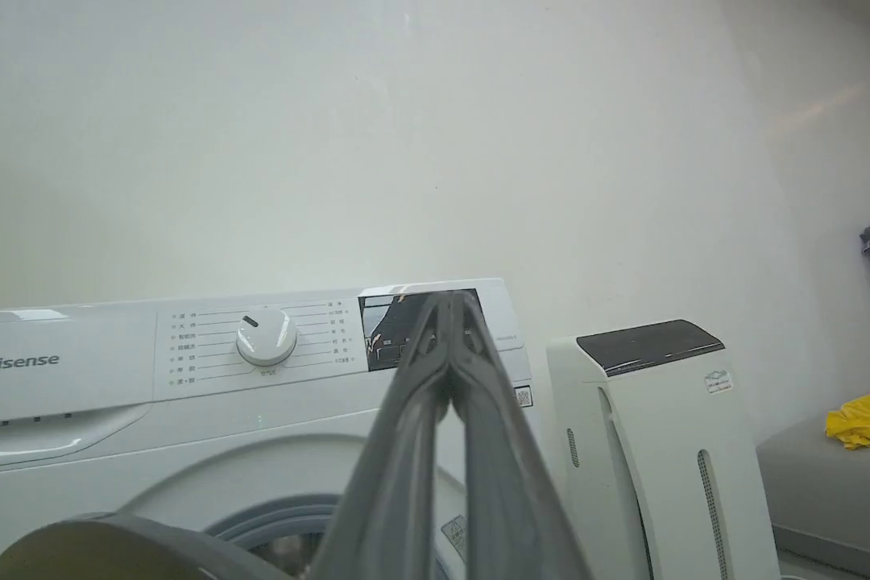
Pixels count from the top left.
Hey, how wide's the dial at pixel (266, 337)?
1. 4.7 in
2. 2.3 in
2
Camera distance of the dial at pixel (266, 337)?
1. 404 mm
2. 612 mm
1
